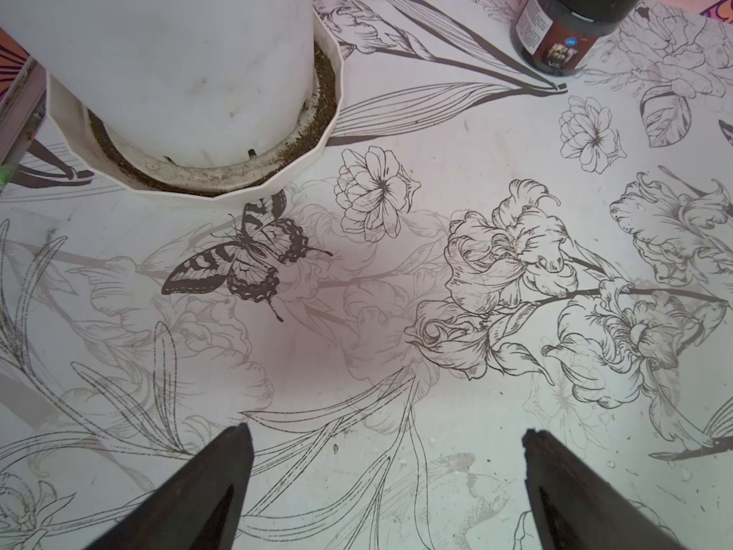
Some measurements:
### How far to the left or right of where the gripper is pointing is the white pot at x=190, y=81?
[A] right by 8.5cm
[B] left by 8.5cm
[B] left by 8.5cm

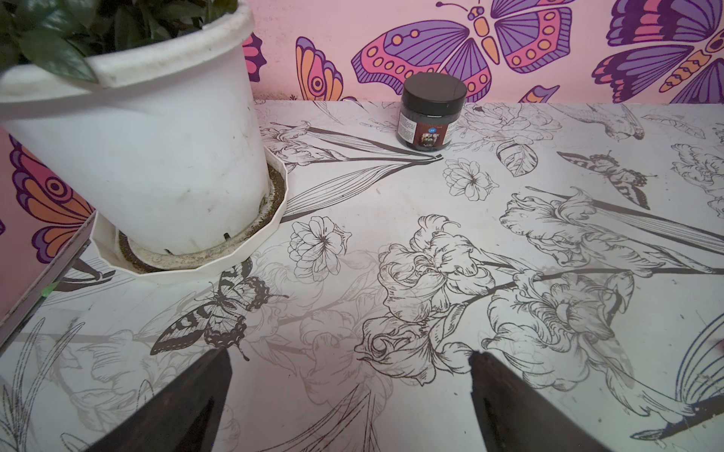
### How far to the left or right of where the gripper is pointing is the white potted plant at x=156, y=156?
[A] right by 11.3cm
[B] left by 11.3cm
[B] left by 11.3cm

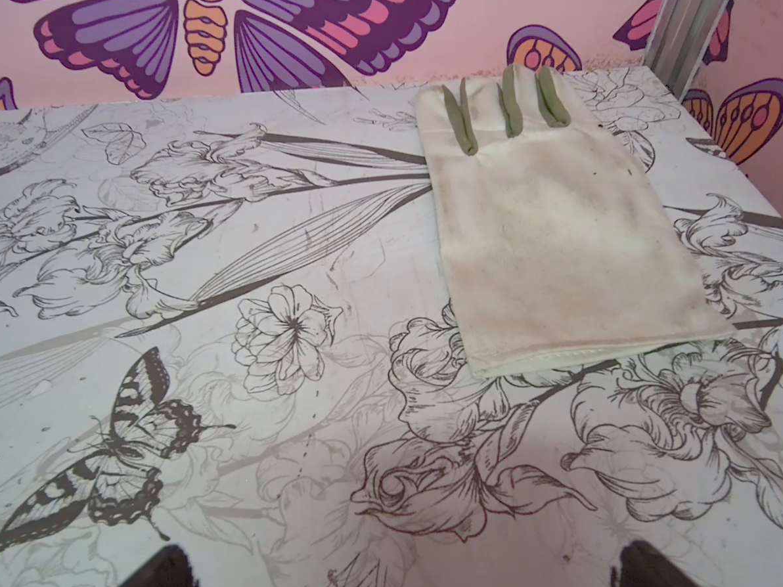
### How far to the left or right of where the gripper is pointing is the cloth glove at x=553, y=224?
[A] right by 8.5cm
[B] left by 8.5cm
[A] right by 8.5cm

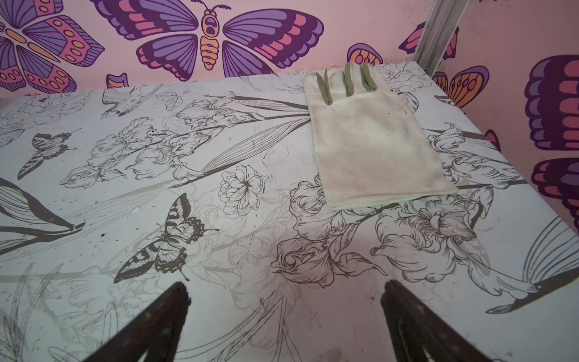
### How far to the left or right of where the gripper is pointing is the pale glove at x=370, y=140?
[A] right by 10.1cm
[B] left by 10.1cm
[A] right by 10.1cm

